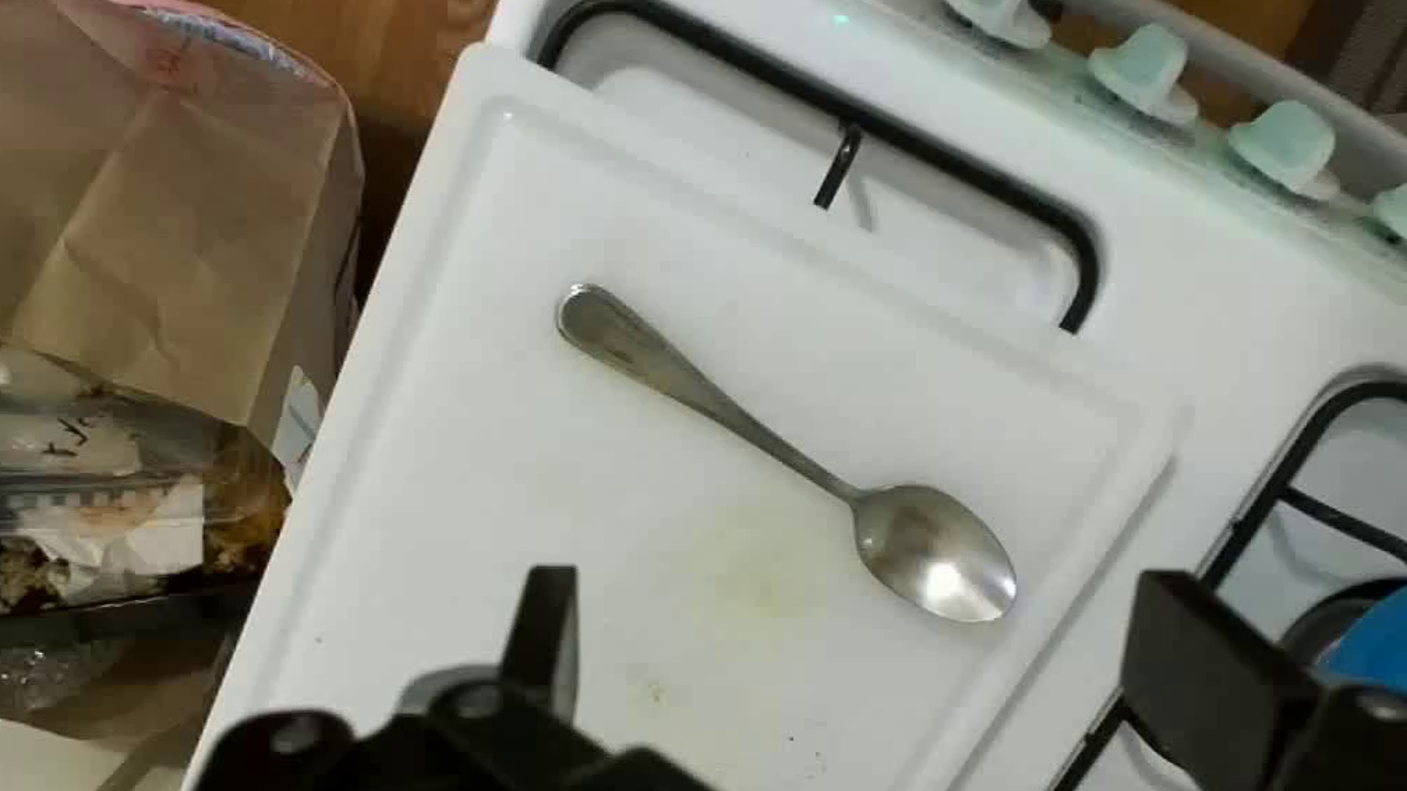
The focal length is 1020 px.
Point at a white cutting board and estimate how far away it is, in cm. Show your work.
Position in the image: (502, 462)
Edge pixels: (338, 385), (1039, 649)
Size in pixels = sqrt((1039 - 338)**2 + (649 - 385)**2) = 749 px
True size ~ 28.5 cm
Distance = focal length * true size / size in pixels = 1020 * 28.5 / 749 = 38.8 cm
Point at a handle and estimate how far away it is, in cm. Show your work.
Position in the image: (601, 325)
Edge pixels: (564, 298), (797, 473)
Size in pixels = sqrt((797 - 564)**2 + (473 - 298)**2) = 291 px
True size ~ 10.5 cm
Distance = focal length * true size / size in pixels = 1020 * 10.5 / 291 = 36.8 cm
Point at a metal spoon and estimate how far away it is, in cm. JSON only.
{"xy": [930, 548], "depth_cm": 38.2}
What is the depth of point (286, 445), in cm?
56.3
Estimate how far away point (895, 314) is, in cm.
35.8
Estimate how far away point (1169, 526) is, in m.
0.42
